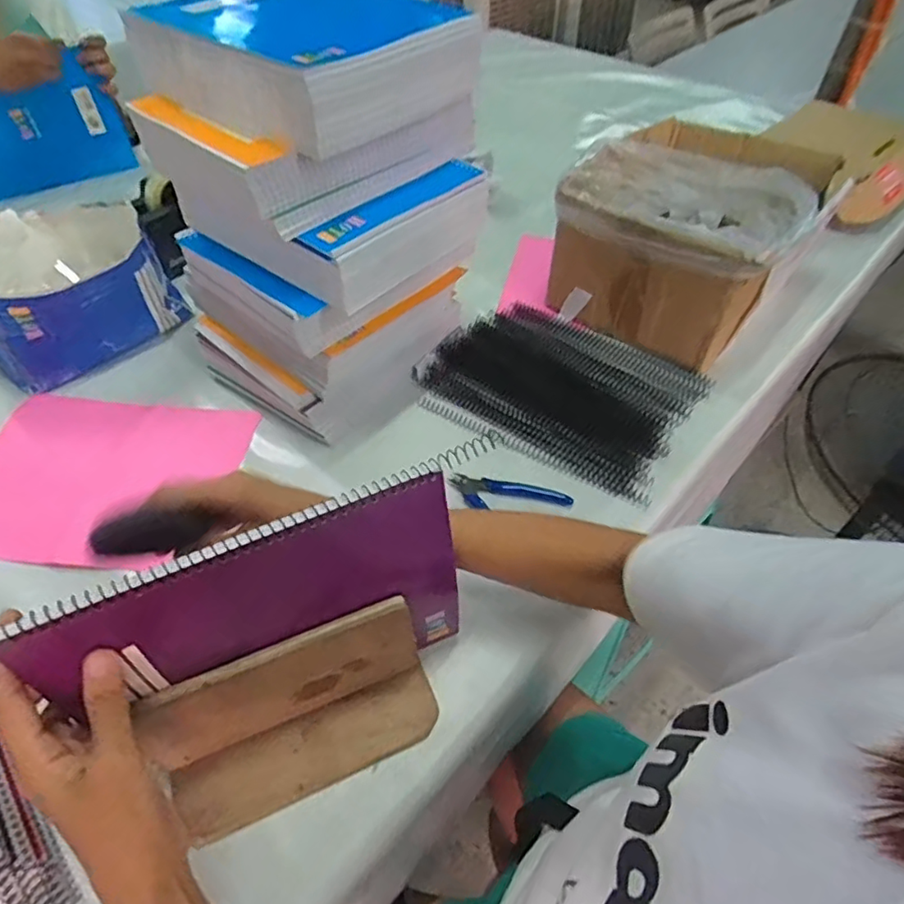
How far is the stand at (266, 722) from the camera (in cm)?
40.1
